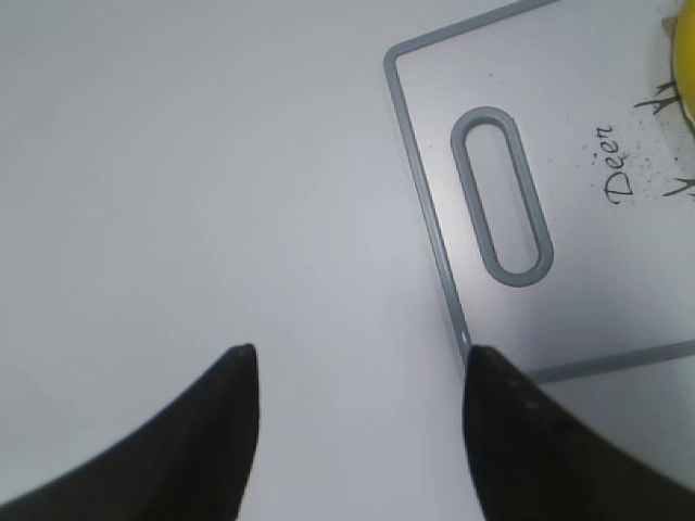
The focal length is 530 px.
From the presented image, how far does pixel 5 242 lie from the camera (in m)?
0.42

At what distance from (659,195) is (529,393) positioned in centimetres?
25.7

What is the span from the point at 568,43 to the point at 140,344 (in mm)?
346

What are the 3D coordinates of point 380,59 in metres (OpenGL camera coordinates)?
(0.019, 0.122, -0.351)

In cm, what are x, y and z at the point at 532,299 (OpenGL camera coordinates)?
(10.8, -3.3, -31.7)

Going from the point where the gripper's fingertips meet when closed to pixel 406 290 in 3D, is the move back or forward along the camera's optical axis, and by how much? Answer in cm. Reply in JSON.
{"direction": "forward", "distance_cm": 22.1}

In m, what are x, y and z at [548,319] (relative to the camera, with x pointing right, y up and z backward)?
(0.116, -0.044, -0.314)

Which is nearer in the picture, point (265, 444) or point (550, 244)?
point (550, 244)

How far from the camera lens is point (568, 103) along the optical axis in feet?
1.03

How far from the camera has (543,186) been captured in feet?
1.04

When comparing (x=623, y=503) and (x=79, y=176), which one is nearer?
(x=623, y=503)

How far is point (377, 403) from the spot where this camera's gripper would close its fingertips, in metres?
0.23

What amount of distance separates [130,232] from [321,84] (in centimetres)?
17.7

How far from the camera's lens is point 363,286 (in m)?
0.35

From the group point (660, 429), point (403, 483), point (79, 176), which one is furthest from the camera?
point (79, 176)

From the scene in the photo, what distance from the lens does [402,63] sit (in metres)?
0.34

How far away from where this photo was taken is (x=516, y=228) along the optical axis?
1.064 ft

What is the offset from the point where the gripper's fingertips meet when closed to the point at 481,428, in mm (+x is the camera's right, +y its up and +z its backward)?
(23, -4, 15)

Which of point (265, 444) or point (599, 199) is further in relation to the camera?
point (265, 444)

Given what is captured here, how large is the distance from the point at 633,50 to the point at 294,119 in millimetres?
210

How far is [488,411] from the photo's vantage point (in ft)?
0.33

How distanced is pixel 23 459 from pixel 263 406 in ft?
0.67

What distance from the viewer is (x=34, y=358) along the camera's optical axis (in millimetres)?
410

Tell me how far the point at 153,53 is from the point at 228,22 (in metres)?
0.06

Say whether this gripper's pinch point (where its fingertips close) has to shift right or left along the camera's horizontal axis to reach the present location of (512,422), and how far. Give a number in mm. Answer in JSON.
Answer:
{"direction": "right", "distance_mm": 24}

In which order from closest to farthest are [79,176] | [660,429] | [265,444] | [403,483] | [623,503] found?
[623,503] < [660,429] < [403,483] < [265,444] < [79,176]

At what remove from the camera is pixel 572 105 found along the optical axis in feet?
1.03
